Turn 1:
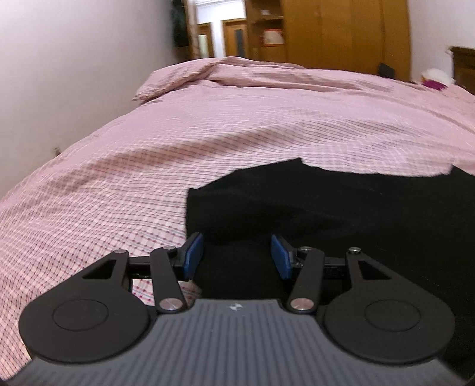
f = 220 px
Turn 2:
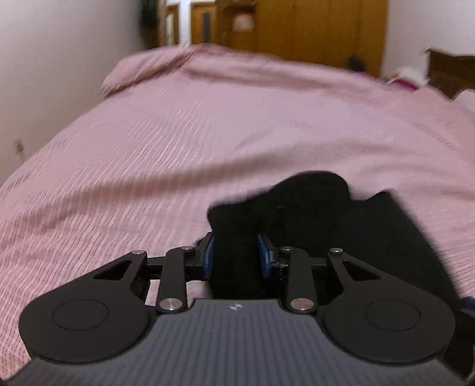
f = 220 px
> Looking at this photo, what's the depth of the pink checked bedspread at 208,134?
The pink checked bedspread at 208,134 sits about 14.1 inches away.
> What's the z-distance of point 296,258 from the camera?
3.6 inches.
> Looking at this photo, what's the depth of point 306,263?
Its depth is about 3.4 inches.
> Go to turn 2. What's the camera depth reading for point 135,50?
82.9 inches, roughly.
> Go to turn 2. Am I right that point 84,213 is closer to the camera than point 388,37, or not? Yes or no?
yes
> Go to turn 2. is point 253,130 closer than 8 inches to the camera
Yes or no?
no
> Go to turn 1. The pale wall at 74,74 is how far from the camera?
45.8 inches or so.
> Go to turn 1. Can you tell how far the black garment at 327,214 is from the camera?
Around 6.8 inches.
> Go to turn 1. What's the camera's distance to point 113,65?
Approximately 60.8 inches.
